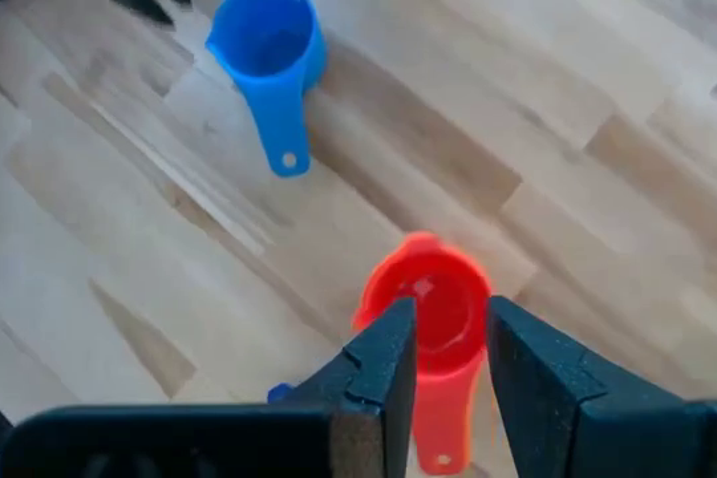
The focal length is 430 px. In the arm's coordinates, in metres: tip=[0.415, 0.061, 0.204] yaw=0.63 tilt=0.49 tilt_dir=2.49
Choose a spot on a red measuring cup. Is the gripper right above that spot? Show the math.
Red measuring cup: pixel (428, 272)
Going straight down, the gripper lands at: (470, 297)
Error right in the picture ≈ -0.027 m
Error up in the picture ≈ 0.016 m
Picture right, in the arm's axes = (cos(yaw), sin(yaw)) = (cos(0.63), sin(0.63)) = (0.808, 0.589)
Picture up, in the arm's axes = (-sin(yaw), cos(yaw)) = (-0.589, 0.808)
Move = error right · picture right + error up · picture up = -0.027 · (0.808, 0.589) + 0.016 · (-0.589, 0.808) = (-0.031, -0.003) m
Target = tip + move = (0.415, 0.061) + (-0.031, -0.003) = (0.384, 0.058) m
Length of the move = √((-0.031)² + (-0.003)²) = 0.031 m
Lined up (within 0.02 m)? 0.031 ≥ 0.02, so no
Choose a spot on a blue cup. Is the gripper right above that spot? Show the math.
Blue cup: pixel (266, 45)
Going straight down, the gripper lands at: (470, 297)
Error right in the picture ≈ -0.162 m
Error up in the picture ≈ 0.199 m
Picture right, in the arm's axes = (cos(yaw), sin(yaw)) = (cos(0.63), sin(0.63)) = (0.808, 0.589)
Picture up, in the arm's axes = (-sin(yaw), cos(yaw)) = (-0.589, 0.808)
Move = error right · picture right + error up · picture up = -0.162 · (0.808, 0.589) + 0.199 · (-0.589, 0.808) = (-0.248, 0.065) m
Target = tip + move = (0.415, 0.061) + (-0.248, 0.065) = (0.167, 0.126) m
Length of the move = √((-0.248)² + 0.065²) = 0.256 m
Lined up (within 0.02 m)? 0.256 ≥ 0.02, so no
